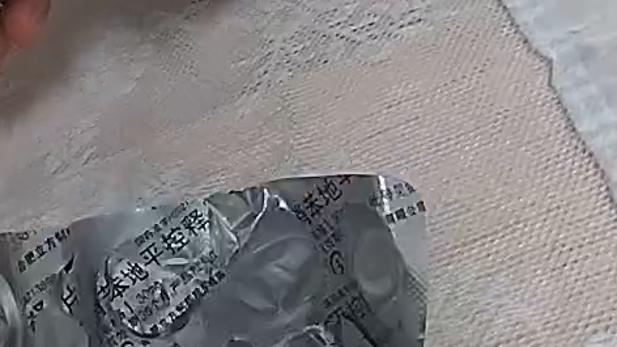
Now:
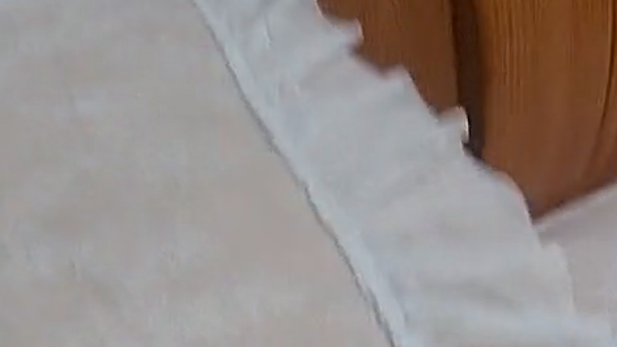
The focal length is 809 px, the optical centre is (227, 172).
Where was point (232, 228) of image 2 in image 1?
[419, 144]
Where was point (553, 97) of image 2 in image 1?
out of view
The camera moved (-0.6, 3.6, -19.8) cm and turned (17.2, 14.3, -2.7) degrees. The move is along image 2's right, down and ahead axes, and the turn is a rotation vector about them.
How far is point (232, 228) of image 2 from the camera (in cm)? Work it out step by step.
Same point in image 1: (419, 144)
Lens distortion: small
Without the rotation = (419, 144) rotated by (-17.2, -14.3, 2.7) degrees = (211, 395)
Disparity in y = 395 − 228 = 167 px
Pixels from centre = 395 − 172 = 223 px
Depth = (focal length × move down − pixels from centre × move ahead) ÷ disparity = (809 × 3.6 − 223 × (-19.8)) ÷ 167 = (2912.4 − (-4415.4)) ÷ 167 = 7327.8 ÷ 167 = 43.9 cm
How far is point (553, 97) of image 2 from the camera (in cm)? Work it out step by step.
Same point in image 1: out of view, so can't triangulate
Depth by eye ≈ 69.6 cm
